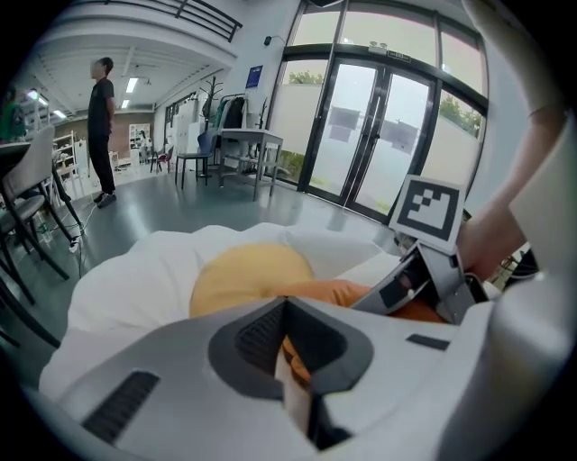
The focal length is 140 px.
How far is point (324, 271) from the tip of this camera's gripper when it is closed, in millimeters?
399

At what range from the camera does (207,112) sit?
1606 millimetres

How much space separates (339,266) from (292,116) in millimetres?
2615

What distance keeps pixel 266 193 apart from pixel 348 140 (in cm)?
150.9

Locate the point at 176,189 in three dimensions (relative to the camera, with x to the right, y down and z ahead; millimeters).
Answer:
(-1494, -535, 1467)

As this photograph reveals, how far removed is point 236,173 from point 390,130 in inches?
94.09

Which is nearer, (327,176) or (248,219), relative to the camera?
(248,219)

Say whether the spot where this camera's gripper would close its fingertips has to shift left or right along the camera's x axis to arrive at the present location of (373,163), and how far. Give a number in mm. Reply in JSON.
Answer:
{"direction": "right", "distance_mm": 1271}

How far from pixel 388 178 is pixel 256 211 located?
6.406 ft

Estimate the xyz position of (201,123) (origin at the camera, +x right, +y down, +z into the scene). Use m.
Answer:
(-1.671, -2.037, 1.944)

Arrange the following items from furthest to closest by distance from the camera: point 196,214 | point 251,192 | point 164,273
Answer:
point 251,192
point 196,214
point 164,273

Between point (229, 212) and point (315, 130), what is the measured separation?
1.853m

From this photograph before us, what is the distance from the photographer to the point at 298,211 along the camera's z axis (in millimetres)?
1630

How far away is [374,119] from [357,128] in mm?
296

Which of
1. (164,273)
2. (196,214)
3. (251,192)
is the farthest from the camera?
(251,192)

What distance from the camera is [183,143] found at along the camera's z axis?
244.4cm

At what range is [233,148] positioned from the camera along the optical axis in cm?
213.3

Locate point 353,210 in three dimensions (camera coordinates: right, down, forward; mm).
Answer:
(1091, -326, 2138)

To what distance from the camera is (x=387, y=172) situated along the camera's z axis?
5.540 feet

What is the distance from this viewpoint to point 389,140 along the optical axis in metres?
1.492

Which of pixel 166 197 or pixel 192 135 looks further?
pixel 192 135

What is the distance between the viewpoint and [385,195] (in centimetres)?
182.6

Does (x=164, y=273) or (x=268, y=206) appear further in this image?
(x=268, y=206)

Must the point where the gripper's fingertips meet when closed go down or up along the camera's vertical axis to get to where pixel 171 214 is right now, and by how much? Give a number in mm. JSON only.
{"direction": "up", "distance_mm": 188}

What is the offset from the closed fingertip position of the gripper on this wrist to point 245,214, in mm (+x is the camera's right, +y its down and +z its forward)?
(-424, -198, 1166)

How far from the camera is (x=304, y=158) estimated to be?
2.117 m

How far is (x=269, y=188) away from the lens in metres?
2.174
